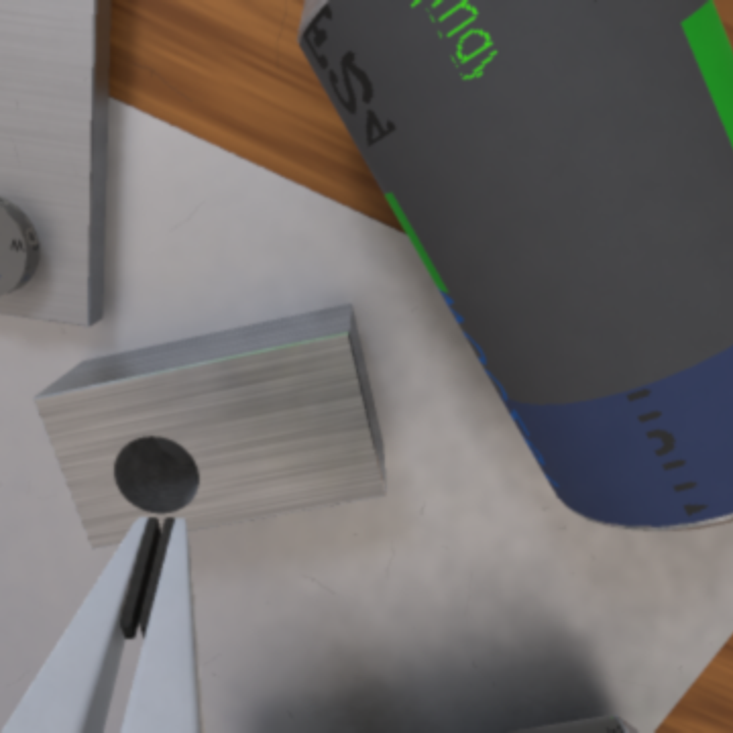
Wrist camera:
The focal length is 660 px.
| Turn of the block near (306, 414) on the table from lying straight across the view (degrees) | 12 |
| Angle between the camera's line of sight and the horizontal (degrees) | 72 |
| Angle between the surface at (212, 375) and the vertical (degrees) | 90 |
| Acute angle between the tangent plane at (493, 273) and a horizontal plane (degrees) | 45 |
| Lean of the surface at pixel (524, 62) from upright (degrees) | 81 |
